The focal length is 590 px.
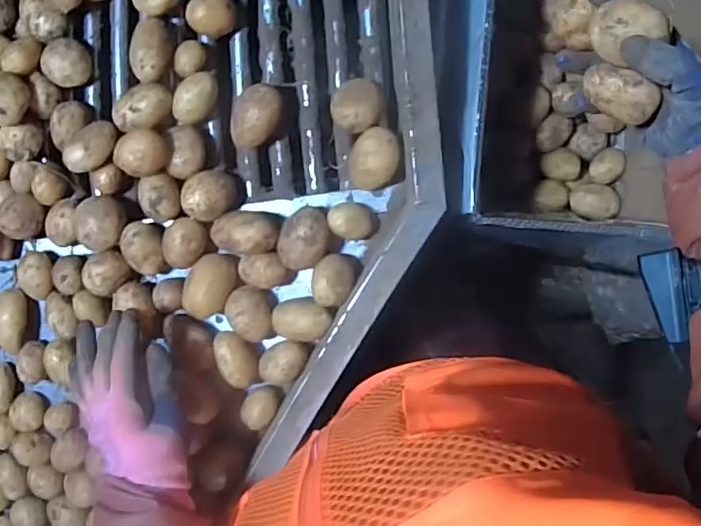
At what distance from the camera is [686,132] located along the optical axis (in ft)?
1.118

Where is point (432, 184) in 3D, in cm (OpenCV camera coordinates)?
(6.7, -6.5, 47.8)

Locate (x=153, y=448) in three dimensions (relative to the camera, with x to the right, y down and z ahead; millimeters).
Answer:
(-159, 141, 423)

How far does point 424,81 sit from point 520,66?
0.749ft

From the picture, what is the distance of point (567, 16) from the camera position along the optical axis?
38.1cm

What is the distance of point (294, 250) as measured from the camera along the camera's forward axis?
50.0cm

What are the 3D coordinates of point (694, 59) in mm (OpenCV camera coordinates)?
(223, -139, 324)

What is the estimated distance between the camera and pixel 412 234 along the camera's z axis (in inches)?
19.13

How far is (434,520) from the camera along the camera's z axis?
229 millimetres

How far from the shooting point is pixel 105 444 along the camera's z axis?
0.426 metres

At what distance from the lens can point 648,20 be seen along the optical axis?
31.9 centimetres

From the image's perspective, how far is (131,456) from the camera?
41.8cm

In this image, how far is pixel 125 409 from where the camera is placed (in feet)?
1.387
